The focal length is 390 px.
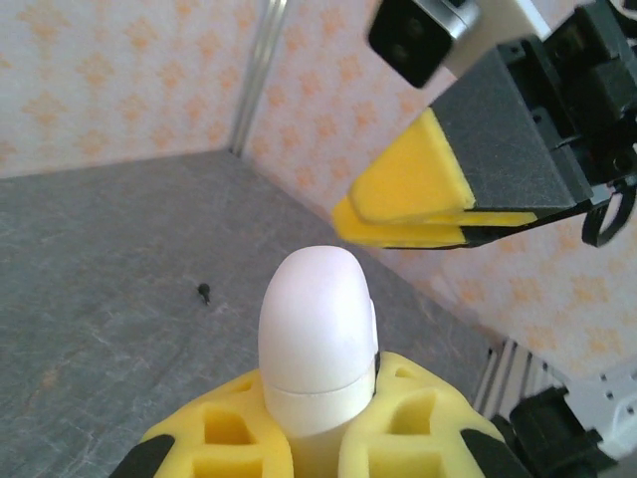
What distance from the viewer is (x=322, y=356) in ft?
0.207

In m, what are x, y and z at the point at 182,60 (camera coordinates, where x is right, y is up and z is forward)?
(-0.242, 0.331, 0.717)

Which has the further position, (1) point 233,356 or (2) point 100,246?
(2) point 100,246

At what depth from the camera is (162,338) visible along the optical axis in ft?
1.504

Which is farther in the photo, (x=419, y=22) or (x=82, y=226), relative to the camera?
(x=82, y=226)

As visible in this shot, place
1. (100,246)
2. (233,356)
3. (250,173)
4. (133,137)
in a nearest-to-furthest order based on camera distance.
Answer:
(233,356)
(100,246)
(133,137)
(250,173)

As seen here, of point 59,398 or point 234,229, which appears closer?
point 59,398

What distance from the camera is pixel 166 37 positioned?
2.187ft

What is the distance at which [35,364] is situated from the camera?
1.250 feet

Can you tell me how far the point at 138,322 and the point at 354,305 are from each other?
45.8cm

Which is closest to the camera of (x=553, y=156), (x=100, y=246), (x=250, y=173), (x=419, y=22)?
(x=553, y=156)

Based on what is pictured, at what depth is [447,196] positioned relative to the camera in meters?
0.120

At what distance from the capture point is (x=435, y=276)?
783mm

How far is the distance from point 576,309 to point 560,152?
2.158ft

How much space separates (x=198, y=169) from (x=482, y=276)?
0.597 meters

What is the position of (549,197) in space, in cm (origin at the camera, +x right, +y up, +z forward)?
(7.4, 1.3, 12.1)

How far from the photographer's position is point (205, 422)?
0.225 feet

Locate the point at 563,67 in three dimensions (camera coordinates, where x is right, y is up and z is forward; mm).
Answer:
(89, 61, 138)

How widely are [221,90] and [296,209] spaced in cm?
30.4

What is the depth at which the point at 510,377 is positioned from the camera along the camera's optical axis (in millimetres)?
636

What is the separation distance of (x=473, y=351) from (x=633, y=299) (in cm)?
25.6

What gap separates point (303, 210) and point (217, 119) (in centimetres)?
28.8

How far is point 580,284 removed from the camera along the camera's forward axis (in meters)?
0.645
